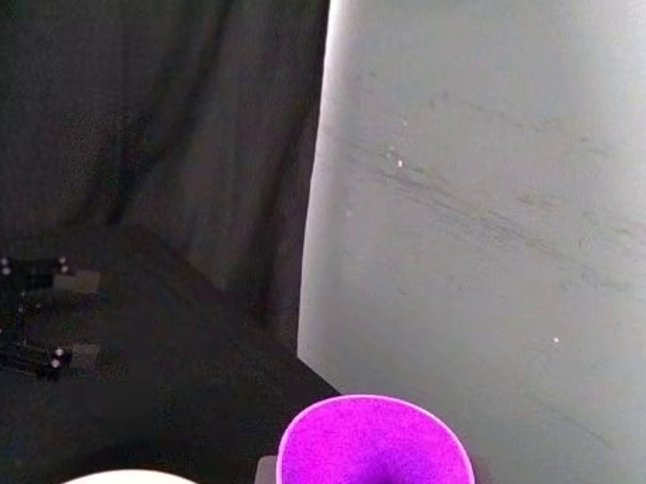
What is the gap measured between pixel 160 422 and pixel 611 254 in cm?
52.1

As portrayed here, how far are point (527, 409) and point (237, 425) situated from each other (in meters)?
0.43

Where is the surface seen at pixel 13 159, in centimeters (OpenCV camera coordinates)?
(-43.4, -11.6, 79.1)

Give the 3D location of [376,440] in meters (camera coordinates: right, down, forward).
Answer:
(0.015, 0.057, 0.157)

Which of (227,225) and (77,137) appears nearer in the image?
(77,137)

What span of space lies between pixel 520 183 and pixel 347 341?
1.430ft

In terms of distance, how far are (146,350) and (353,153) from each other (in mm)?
502

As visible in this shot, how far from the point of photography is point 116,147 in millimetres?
866

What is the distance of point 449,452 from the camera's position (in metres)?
0.15

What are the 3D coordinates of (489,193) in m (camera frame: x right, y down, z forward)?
(0.225, -0.066, 0.753)

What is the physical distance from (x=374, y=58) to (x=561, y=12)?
30.3 centimetres

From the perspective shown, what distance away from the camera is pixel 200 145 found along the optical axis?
3.059 ft

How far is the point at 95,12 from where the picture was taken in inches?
30.59

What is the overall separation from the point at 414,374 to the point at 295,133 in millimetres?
432

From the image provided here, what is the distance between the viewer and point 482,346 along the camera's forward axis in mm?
781

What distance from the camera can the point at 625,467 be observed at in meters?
0.64

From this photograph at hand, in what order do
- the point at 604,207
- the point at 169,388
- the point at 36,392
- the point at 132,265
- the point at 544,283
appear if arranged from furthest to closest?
the point at 132,265 > the point at 544,283 > the point at 604,207 > the point at 169,388 > the point at 36,392

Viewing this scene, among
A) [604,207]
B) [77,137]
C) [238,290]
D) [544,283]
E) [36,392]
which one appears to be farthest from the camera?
[238,290]

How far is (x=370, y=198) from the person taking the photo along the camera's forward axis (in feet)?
3.02

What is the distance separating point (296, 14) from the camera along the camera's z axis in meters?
0.89

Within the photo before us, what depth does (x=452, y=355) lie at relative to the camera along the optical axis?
2.699 ft

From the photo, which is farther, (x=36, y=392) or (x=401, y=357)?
(x=401, y=357)

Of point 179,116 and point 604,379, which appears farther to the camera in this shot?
point 179,116
